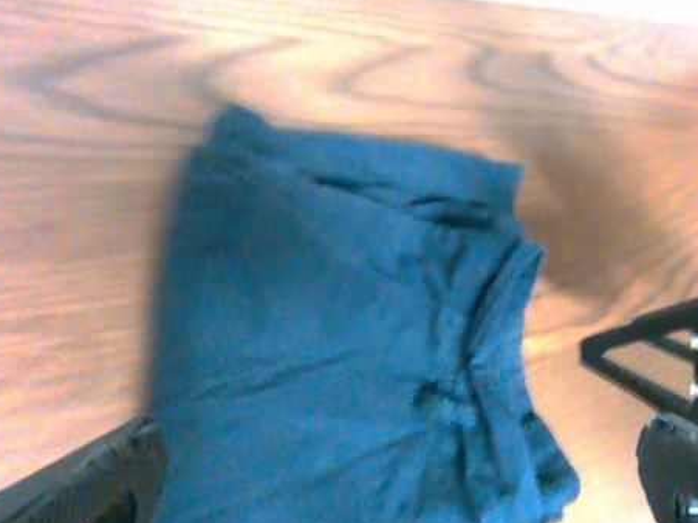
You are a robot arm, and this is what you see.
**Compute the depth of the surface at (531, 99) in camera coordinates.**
46.8 centimeters.

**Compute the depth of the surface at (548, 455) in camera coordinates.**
34.4 centimeters.

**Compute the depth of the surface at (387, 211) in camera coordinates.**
35.2 centimeters.

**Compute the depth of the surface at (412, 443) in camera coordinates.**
31.7 centimeters.

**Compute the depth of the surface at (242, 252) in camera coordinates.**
31.6 centimeters.

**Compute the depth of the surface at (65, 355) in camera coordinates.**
28.5 centimeters.

